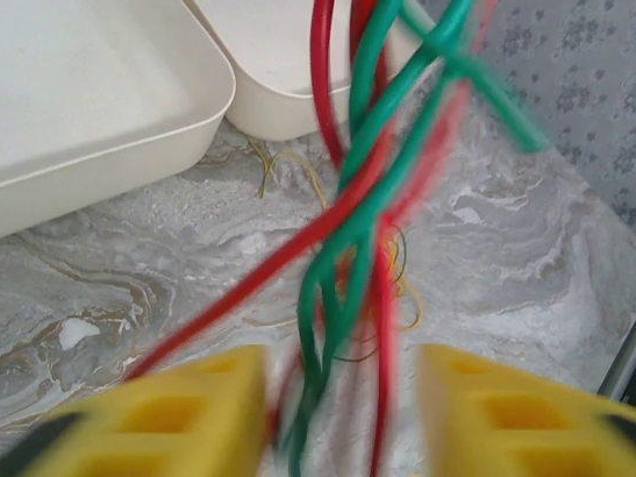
the white tray at [95, 90] sideways distance from gripper (inches): 7.9 to the left
depth reading for the white tray at [95, 90] (inches): 14.5
